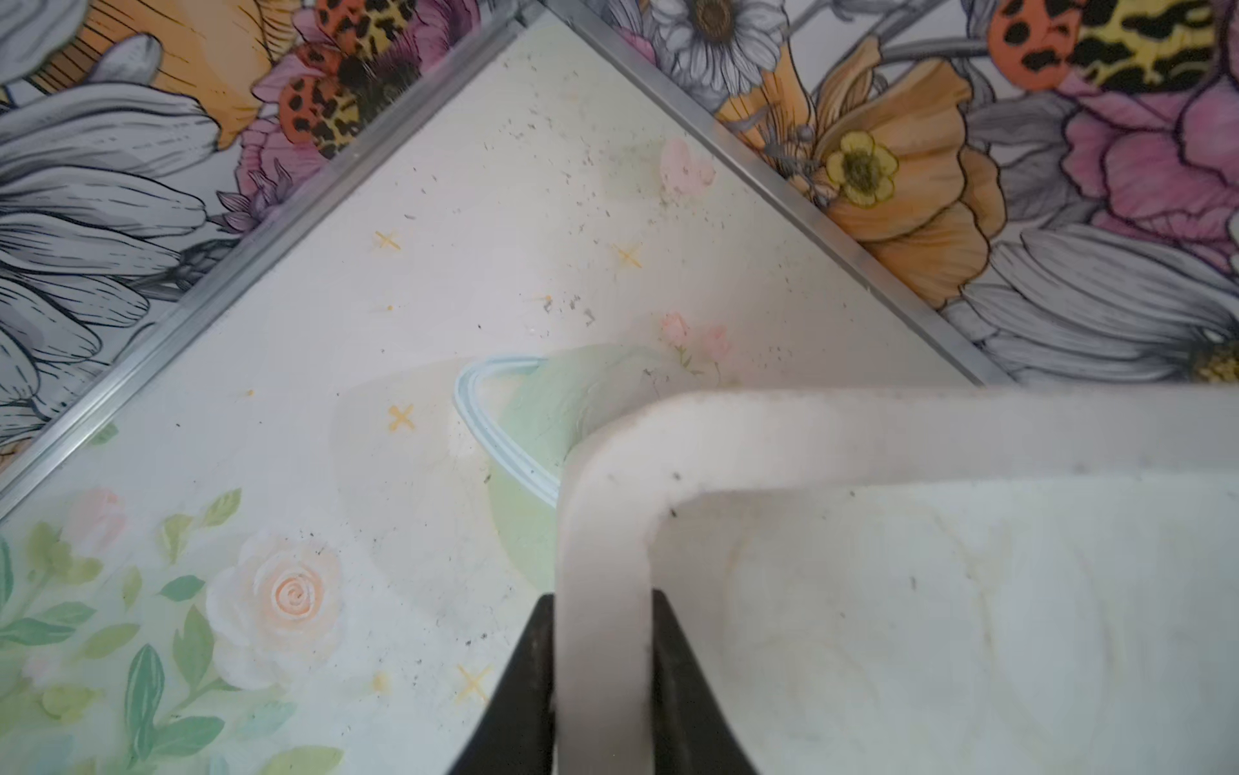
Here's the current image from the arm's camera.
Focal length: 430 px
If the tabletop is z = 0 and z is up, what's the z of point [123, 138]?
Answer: approx. 89mm
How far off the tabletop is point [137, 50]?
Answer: approx. 116mm
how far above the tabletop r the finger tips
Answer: approx. 241mm
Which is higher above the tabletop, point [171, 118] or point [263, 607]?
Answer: point [171, 118]
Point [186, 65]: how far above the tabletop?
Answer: approx. 99mm
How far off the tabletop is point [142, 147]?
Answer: approx. 79mm
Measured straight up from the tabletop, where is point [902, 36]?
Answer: approx. 133mm
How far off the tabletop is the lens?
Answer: approx. 344mm
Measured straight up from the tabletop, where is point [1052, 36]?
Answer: approx. 174mm
